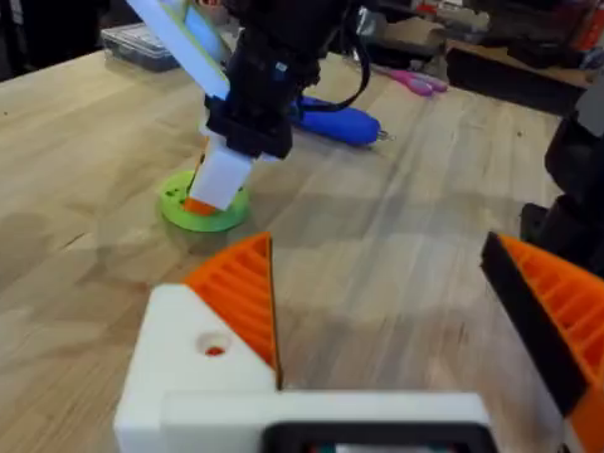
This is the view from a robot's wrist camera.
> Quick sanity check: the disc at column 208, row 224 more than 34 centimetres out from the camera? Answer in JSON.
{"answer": true}
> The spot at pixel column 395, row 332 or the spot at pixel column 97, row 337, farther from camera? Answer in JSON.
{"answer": "spot at pixel column 395, row 332"}
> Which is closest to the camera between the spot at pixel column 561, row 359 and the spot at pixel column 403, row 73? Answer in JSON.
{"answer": "spot at pixel column 561, row 359"}
